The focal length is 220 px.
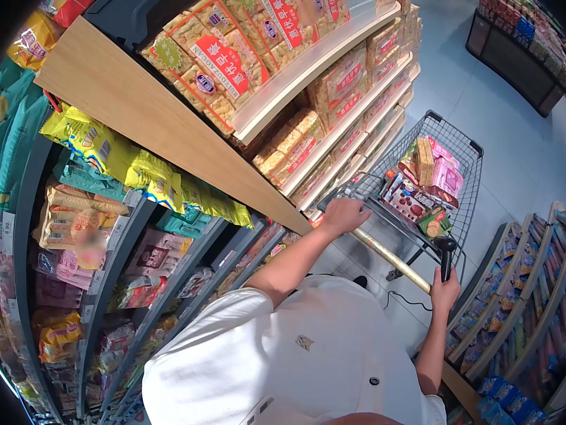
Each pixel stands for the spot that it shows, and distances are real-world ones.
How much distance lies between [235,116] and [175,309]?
1010 mm

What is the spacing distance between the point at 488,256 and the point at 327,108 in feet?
4.87

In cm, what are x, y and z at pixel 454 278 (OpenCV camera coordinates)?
(44.3, 16.5, 41.4)

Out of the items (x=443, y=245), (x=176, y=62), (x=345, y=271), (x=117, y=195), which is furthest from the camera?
(x=345, y=271)

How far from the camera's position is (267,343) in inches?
8.35

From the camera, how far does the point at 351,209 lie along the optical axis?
1.776ft

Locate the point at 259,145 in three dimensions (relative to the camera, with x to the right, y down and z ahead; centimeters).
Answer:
(-7.1, -19.6, 62.1)

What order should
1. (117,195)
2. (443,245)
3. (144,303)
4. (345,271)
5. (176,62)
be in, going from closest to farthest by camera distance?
(176,62), (117,195), (443,245), (144,303), (345,271)

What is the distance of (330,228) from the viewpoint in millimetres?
513

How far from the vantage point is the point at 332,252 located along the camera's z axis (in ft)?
4.82

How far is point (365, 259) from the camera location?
1.36 m

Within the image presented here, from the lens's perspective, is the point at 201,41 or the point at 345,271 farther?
the point at 345,271

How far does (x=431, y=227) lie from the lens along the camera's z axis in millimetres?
745

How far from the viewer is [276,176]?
60.3 centimetres

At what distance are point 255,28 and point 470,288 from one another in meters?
1.69

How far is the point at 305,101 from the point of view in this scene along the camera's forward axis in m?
0.57

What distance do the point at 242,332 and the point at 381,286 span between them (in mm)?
1324

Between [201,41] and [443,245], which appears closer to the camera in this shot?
[201,41]

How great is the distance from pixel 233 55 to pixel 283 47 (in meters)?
0.11

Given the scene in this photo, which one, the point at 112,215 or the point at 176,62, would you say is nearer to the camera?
the point at 176,62

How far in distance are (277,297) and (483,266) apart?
148.0cm

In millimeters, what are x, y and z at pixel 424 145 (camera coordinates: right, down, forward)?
(655, -323, 823)

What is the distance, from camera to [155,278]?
0.62m
